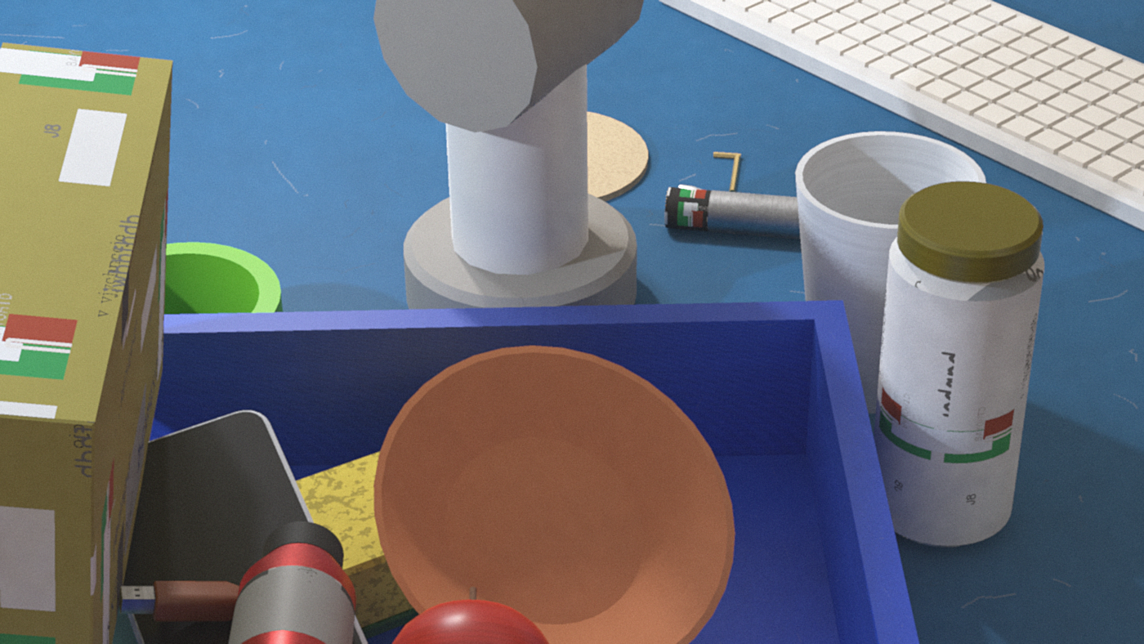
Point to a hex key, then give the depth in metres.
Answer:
(735,167), 1.144 metres

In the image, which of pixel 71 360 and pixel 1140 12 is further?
pixel 1140 12

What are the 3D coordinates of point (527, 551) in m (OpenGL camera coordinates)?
(-0.017, -0.087, -0.817)

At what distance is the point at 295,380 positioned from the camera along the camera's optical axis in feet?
2.990

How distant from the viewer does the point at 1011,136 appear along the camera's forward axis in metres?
1.145

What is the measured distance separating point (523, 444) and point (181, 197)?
0.365 metres

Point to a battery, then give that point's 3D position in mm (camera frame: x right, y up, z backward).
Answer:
[732, 212], at (81, 55, -1081)

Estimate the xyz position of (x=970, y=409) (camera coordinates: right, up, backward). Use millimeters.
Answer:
(157, -35, -844)

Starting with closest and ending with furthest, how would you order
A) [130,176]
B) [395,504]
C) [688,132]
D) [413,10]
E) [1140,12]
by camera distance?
[130,176] < [395,504] < [413,10] < [688,132] < [1140,12]

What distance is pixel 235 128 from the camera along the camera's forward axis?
1.191 metres

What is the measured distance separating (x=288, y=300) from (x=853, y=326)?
0.936 ft

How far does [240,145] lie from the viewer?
117.5cm

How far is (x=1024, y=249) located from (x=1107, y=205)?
31.0cm

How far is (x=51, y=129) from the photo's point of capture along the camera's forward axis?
2.463 feet

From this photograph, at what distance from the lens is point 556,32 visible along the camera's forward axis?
3.005ft

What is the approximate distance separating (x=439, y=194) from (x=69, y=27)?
0.307m

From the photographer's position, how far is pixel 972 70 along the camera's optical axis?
1.202m

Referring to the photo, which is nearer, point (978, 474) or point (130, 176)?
point (130, 176)

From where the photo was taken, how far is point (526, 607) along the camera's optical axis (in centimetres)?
80.5
